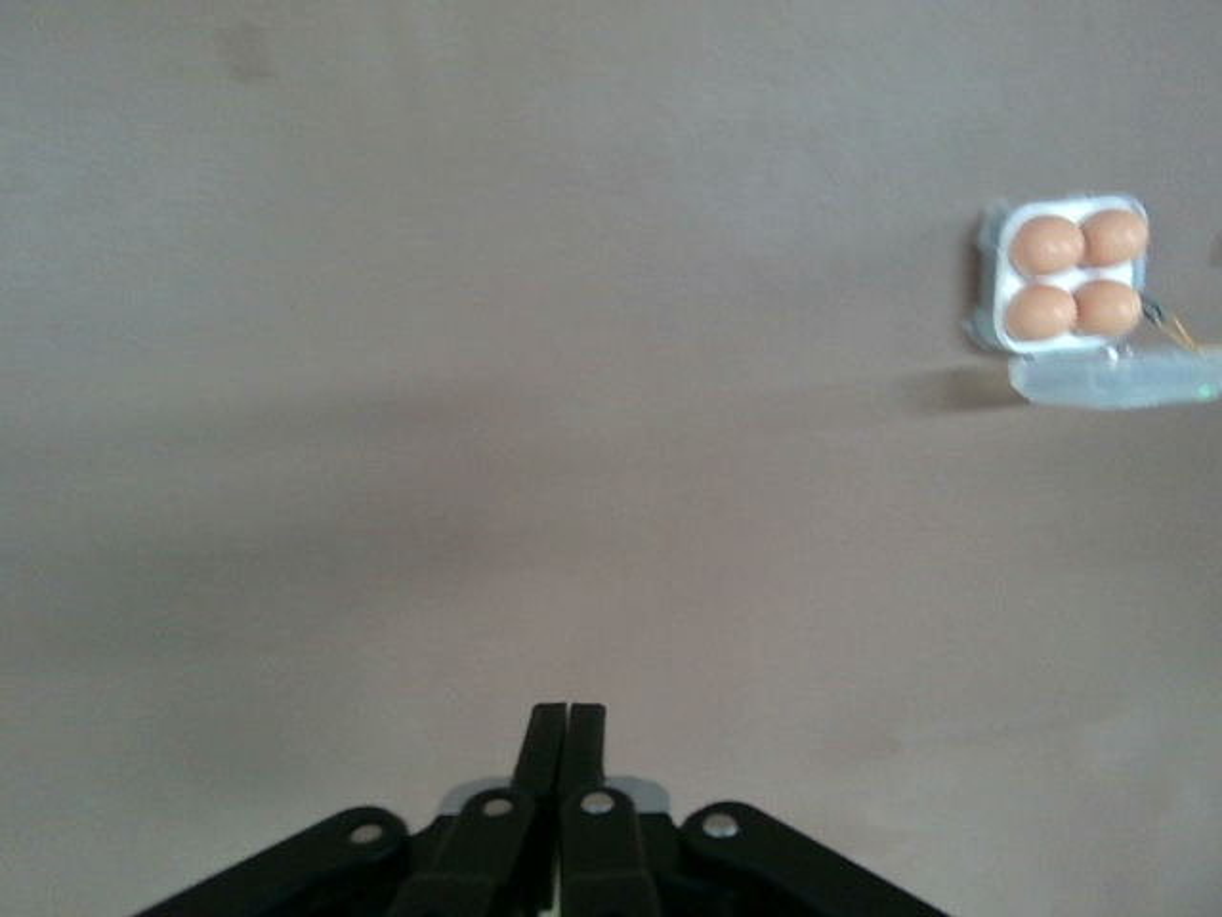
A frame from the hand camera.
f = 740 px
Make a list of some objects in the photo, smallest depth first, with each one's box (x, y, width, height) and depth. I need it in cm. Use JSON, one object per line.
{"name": "brown egg", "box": [1008, 214, 77, 63], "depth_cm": 47.6}
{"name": "brown egg", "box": [1083, 210, 66, 57], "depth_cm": 47.9}
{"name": "brown egg", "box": [1002, 285, 75, 55], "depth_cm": 49.1}
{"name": "brown egg", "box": [1075, 281, 67, 55], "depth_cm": 49.2}
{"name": "clear plastic egg carton", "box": [966, 195, 256, 214], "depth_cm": 50.3}

